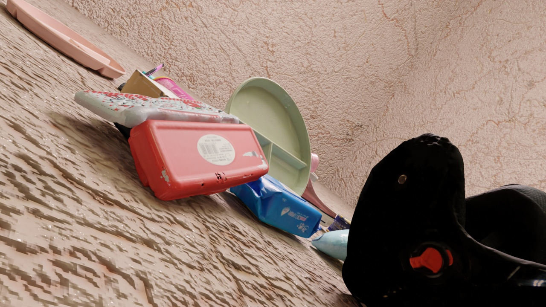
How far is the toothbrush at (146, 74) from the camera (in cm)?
79.6
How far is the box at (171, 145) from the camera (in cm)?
43.3
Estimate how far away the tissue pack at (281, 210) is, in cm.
56.1
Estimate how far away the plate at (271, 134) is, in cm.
67.6
